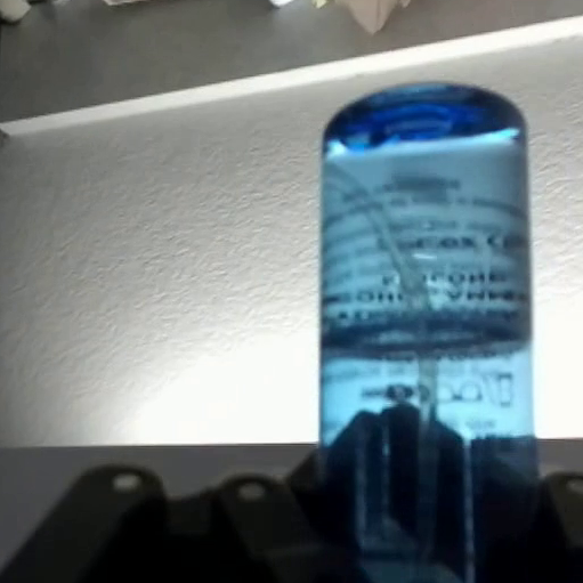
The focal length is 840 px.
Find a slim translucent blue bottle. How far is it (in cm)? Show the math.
Position in the image: (428, 446)
Endpoints: (321, 358), (531, 358)
Size in pixels = 531 - 321 = 210 px
Physical size ≈ 3.2 cm
Depth = focal length * physical size / size in pixels = 840 * 3.2 / 210 = 12.8 cm
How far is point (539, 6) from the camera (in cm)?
60.7
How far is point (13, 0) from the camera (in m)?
0.750
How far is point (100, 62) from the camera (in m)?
0.739
